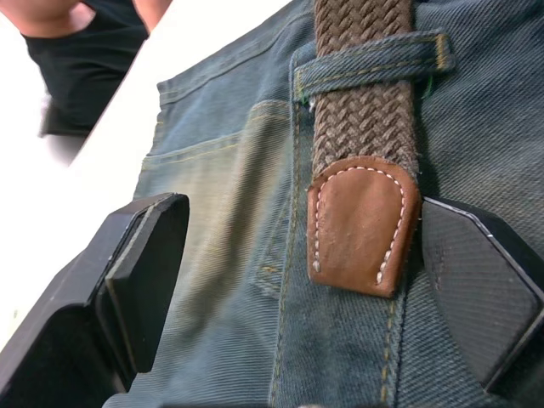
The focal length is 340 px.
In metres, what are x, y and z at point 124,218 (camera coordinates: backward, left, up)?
(-0.072, 0.032, -0.003)

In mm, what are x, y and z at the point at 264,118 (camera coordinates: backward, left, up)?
(-150, 3, 38)

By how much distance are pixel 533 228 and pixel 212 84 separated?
193 millimetres

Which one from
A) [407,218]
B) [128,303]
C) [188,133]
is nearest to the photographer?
[128,303]

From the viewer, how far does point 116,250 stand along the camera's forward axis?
63mm

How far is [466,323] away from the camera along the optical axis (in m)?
0.073

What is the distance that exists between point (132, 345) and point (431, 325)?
0.072 m

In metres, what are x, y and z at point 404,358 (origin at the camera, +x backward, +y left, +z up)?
(-0.088, -0.035, -0.041)

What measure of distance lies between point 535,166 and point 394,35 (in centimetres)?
5.8

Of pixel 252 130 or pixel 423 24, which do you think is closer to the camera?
pixel 423 24

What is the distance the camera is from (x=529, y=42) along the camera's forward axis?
0.093m

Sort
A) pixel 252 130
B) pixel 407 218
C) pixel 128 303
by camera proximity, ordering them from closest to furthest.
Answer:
pixel 128 303 → pixel 407 218 → pixel 252 130

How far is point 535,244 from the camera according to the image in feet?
0.271

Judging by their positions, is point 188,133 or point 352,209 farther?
point 188,133

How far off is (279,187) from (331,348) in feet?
0.213

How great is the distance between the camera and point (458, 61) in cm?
10.1

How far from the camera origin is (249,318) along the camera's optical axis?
12.8cm

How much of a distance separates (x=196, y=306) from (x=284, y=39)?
13.3cm

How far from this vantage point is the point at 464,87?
9.9 cm

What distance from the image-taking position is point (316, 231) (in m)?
0.107

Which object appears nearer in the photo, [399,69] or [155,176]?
[399,69]

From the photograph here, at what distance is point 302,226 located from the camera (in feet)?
0.393

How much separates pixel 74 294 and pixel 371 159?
0.084 m
